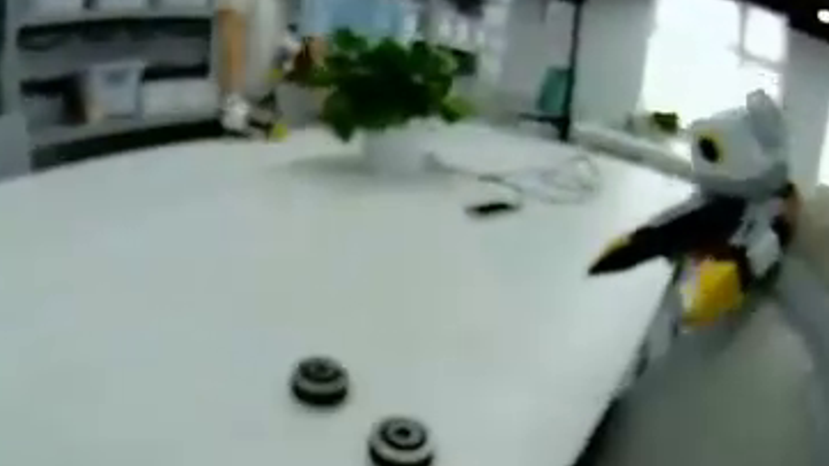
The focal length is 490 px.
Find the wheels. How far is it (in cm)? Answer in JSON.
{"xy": [320, 384], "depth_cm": 34.6}
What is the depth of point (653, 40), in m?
3.77
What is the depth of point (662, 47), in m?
3.73
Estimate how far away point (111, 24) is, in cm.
192.6
